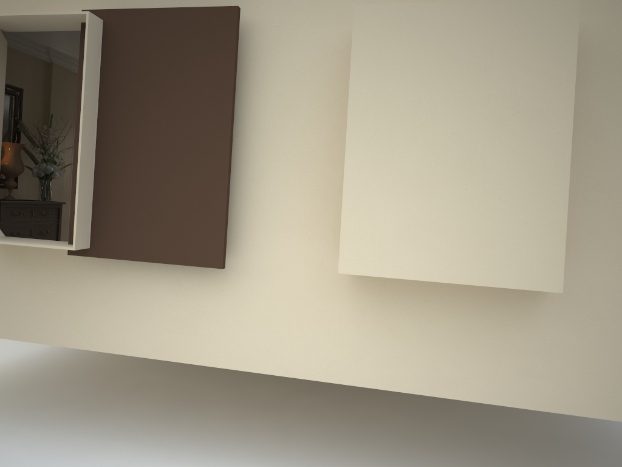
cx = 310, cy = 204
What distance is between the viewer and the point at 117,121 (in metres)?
3.17

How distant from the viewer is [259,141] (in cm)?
311

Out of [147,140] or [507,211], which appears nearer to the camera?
[507,211]

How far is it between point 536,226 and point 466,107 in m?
0.65

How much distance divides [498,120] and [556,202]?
46 cm

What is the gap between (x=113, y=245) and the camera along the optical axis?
3163mm

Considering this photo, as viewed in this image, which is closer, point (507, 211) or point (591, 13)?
point (507, 211)

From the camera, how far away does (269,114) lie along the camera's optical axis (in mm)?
3095

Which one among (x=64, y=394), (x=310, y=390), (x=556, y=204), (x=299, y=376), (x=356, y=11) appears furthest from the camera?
(x=310, y=390)

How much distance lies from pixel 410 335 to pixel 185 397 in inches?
98.4

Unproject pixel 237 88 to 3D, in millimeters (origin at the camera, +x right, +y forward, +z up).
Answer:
(-427, 3139, 677)

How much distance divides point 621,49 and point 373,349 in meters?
2.00

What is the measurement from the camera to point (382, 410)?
14.9 feet

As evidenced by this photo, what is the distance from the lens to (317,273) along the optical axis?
9.92 ft

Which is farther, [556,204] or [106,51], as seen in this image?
[106,51]

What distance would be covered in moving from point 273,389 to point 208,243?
7.82 feet

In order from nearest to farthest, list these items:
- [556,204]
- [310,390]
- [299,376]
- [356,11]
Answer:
[556,204] < [356,11] < [299,376] < [310,390]

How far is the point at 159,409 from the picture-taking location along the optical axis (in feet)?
14.0

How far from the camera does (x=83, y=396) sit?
4.47 meters

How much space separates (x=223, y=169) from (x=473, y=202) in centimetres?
135

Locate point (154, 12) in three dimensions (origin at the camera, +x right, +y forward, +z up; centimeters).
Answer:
(-91, 312, 111)

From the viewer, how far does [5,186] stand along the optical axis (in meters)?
4.98

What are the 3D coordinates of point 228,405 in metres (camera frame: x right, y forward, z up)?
(-0.68, 4.44, -1.66)
